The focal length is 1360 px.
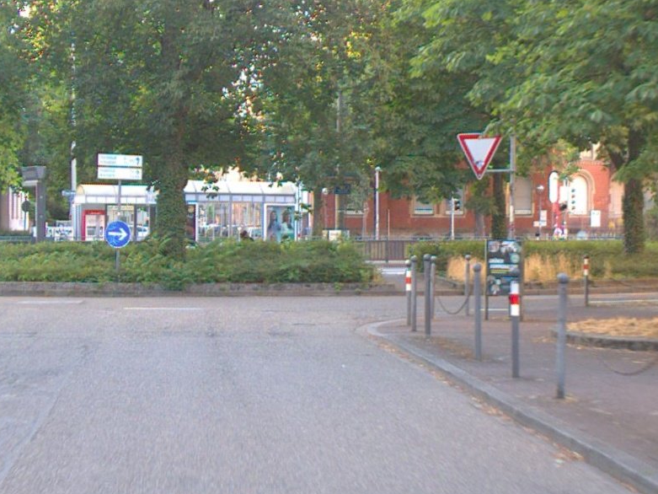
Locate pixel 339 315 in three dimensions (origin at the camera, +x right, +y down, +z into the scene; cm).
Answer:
(17, 109, 2270)

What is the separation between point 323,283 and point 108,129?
695 centimetres

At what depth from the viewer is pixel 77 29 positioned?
106ft

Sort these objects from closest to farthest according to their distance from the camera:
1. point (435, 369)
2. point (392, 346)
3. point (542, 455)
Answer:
point (542, 455) → point (435, 369) → point (392, 346)

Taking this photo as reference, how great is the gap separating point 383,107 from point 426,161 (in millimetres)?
1722

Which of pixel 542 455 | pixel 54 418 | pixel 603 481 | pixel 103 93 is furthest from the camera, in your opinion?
pixel 103 93

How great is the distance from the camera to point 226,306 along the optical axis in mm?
24795

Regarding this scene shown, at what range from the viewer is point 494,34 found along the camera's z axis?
62.2 ft

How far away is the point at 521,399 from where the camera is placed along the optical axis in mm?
11681

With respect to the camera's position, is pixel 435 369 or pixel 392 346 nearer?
pixel 435 369

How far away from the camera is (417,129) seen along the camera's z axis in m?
33.8

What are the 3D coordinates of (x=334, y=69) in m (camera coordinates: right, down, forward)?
(0.14, -4.23, 33.90)

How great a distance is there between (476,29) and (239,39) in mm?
12322

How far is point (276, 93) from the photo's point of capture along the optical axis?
117ft

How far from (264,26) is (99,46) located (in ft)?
20.6

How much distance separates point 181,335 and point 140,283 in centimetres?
1285

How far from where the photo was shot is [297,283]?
31.2 meters

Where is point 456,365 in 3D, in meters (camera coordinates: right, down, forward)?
(1.33, 1.17, 14.21)

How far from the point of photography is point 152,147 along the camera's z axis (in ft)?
109

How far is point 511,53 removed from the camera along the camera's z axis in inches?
757

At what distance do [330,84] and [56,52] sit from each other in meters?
7.09

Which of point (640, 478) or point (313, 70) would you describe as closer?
point (640, 478)

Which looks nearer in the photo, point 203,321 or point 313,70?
point 203,321
